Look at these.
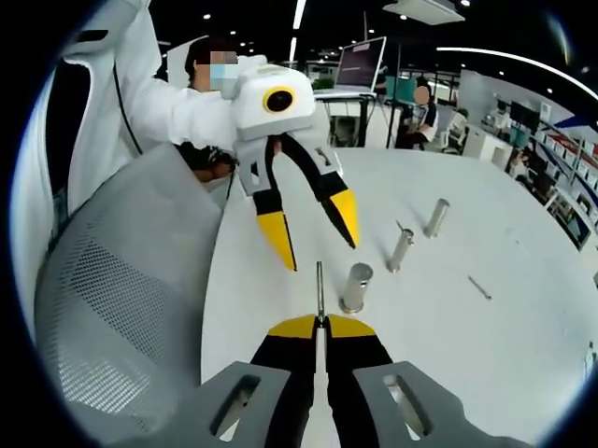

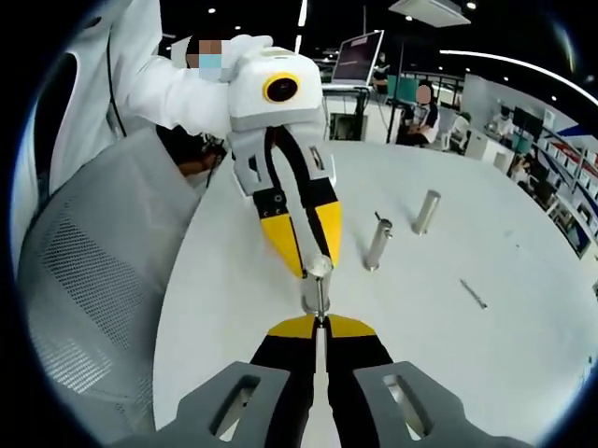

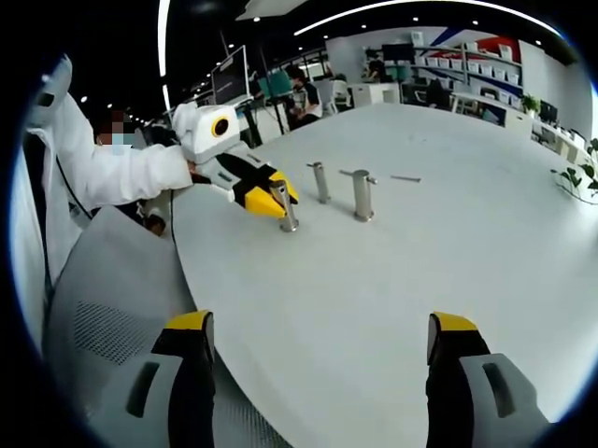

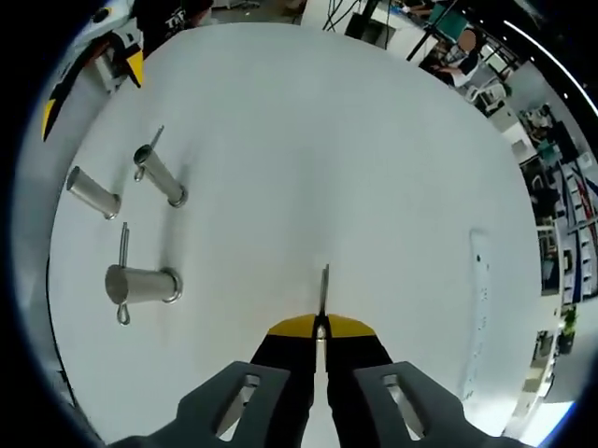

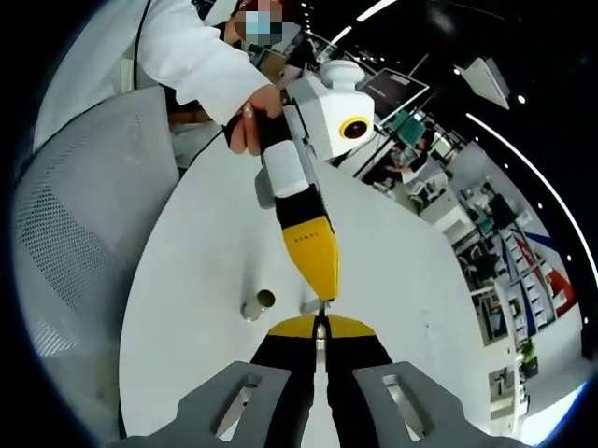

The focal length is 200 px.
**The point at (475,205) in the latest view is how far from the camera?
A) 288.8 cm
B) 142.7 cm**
A) 288.8 cm

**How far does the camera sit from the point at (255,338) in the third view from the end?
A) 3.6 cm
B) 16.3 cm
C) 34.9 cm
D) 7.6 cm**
B) 16.3 cm

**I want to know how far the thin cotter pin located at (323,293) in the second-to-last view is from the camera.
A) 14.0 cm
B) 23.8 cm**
A) 14.0 cm

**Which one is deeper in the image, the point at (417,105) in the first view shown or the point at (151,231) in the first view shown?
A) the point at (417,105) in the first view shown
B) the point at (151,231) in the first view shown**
A) the point at (417,105) in the first view shown

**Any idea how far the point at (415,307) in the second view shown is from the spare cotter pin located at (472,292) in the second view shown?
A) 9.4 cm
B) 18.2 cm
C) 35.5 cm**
A) 9.4 cm

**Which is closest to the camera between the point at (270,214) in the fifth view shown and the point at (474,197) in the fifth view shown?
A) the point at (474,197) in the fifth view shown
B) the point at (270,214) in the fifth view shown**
B) the point at (270,214) in the fifth view shown

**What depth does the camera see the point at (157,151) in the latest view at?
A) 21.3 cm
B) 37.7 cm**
A) 21.3 cm

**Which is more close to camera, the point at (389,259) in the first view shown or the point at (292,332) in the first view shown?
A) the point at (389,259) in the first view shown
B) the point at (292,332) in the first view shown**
B) the point at (292,332) in the first view shown

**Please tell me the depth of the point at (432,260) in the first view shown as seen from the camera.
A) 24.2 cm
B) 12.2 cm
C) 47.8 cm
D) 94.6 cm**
A) 24.2 cm

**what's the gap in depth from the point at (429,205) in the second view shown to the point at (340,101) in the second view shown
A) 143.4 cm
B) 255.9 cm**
A) 143.4 cm

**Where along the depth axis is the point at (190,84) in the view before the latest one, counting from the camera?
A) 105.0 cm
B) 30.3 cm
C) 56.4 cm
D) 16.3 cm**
D) 16.3 cm

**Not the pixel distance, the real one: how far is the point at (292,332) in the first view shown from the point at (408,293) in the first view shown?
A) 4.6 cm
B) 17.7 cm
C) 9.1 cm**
B) 17.7 cm

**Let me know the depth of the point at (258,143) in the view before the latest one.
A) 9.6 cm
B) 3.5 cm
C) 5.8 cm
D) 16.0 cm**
D) 16.0 cm

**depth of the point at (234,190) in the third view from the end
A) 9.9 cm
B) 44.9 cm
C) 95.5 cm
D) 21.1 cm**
D) 21.1 cm

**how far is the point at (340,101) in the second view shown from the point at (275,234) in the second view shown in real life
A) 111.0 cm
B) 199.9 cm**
B) 199.9 cm

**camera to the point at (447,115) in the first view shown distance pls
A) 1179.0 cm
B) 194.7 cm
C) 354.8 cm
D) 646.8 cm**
B) 194.7 cm

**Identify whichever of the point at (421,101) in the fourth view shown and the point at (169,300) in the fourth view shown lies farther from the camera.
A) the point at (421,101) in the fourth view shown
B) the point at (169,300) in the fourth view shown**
A) the point at (421,101) in the fourth view shown

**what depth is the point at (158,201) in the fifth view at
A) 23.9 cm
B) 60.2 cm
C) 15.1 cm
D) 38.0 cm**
A) 23.9 cm

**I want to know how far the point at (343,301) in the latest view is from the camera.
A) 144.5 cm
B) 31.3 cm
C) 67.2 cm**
B) 31.3 cm

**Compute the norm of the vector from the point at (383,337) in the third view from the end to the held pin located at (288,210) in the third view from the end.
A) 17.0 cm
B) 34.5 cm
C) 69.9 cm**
A) 17.0 cm

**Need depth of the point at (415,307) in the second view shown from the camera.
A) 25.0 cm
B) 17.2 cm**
B) 17.2 cm

